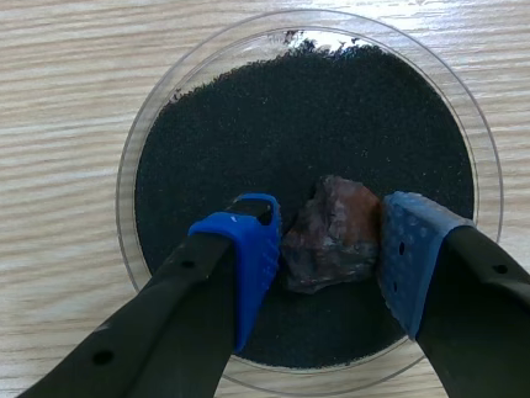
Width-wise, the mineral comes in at 27 millimetres.
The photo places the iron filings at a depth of 122 millimetres.
